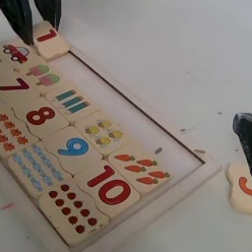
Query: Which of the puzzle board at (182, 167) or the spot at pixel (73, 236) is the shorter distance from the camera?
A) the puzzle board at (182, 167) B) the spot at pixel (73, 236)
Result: B
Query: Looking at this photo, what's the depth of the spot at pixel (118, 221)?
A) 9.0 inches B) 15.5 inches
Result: A
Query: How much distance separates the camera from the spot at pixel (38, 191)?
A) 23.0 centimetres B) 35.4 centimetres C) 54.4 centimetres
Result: A
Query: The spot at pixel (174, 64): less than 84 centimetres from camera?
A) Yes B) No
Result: A
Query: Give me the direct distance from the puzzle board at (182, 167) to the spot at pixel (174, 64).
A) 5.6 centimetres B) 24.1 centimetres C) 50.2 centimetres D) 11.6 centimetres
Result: D
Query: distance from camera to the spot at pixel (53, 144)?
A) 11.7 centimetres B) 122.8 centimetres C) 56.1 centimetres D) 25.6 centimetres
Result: D
